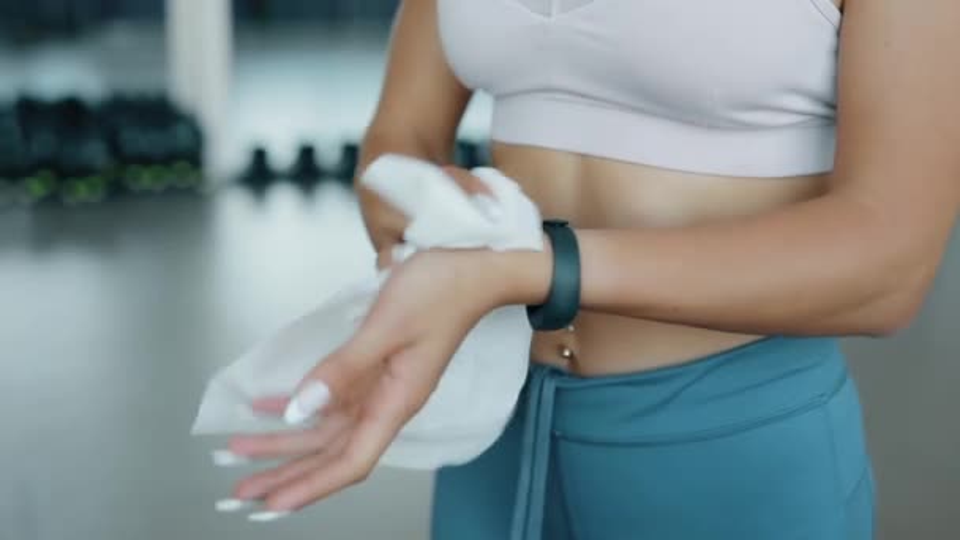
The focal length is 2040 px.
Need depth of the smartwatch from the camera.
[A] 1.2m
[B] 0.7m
A
